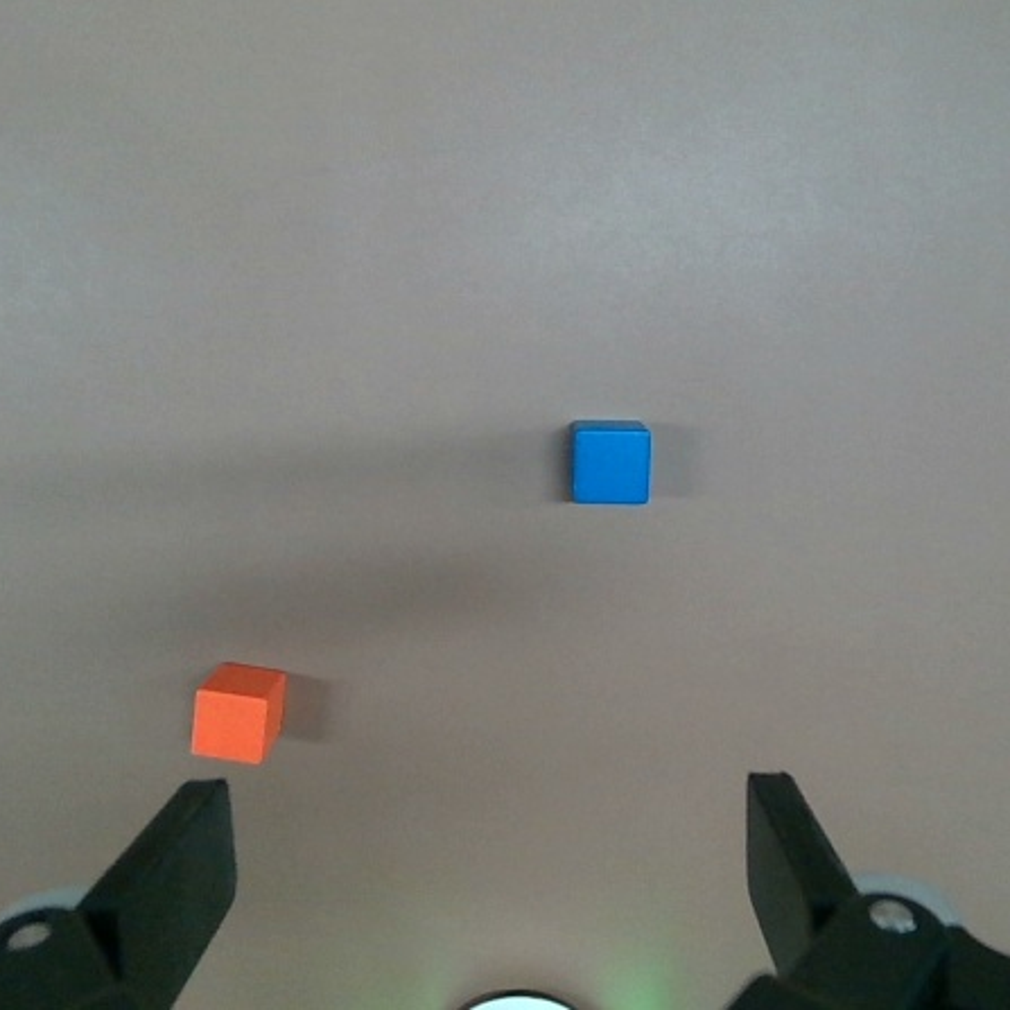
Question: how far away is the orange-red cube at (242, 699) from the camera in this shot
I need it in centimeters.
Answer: 60.0cm.

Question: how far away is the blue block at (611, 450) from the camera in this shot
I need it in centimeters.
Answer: 56.6cm.

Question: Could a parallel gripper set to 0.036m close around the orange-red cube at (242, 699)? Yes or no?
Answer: No.

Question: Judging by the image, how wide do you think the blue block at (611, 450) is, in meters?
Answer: 0.050m.

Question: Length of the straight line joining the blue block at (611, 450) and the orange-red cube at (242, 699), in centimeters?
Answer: 30.5cm.

